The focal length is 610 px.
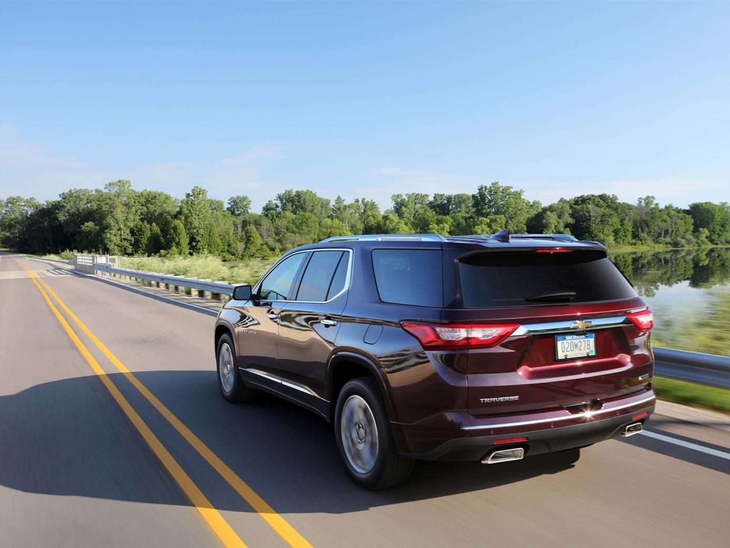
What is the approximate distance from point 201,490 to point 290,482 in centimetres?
61

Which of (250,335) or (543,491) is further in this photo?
(250,335)

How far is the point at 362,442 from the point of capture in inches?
170

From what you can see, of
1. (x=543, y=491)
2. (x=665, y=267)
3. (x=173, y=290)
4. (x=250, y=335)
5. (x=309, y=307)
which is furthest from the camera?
(x=173, y=290)

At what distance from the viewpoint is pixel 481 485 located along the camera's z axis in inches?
168

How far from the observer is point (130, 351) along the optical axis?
1058 centimetres

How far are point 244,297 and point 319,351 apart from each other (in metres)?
1.81

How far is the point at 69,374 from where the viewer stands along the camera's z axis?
346 inches

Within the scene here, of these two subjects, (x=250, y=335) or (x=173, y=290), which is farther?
(x=173, y=290)

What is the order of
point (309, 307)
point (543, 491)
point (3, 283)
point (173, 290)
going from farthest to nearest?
point (3, 283), point (173, 290), point (309, 307), point (543, 491)

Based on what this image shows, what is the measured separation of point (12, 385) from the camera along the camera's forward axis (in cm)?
818

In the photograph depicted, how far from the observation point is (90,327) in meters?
14.1

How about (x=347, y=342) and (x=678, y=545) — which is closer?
(x=678, y=545)

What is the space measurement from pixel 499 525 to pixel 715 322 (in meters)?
6.37

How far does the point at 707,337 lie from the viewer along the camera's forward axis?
8090 millimetres

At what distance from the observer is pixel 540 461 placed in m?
4.68

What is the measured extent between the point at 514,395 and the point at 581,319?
0.68 metres

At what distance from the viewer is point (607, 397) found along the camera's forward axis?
12.8ft

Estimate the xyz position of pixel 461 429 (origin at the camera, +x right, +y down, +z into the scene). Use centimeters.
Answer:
(57, 91, 357)

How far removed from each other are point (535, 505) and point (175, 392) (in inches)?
194

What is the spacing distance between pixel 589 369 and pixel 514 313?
2.22 ft

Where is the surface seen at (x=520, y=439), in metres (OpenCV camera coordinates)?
(0.92, 0.98, 3.61)

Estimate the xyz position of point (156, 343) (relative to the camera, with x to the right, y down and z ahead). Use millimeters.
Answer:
(-3798, 1273, 11361)
